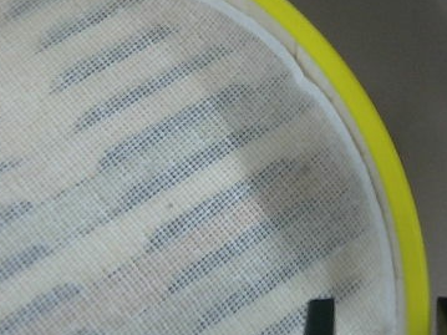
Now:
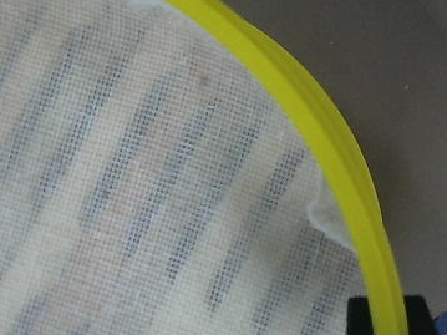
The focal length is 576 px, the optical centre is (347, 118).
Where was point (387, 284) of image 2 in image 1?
moved
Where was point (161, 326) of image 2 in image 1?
out of view
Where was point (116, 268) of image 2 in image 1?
out of view
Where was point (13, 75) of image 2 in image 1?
out of view
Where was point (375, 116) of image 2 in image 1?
hidden
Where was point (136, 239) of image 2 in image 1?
out of view
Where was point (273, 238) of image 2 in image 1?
out of view
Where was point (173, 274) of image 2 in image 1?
out of view
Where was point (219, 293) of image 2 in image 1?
out of view
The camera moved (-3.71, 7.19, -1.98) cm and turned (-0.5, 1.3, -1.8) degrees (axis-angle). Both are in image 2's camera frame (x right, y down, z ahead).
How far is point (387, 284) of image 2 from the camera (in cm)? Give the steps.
In image 1: it moved, so can't triangulate
Estimated depth ~ 12.7 cm
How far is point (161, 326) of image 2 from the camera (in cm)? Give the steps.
In image 1: out of view, so can't triangulate
Estimated depth ~ 22.5 cm
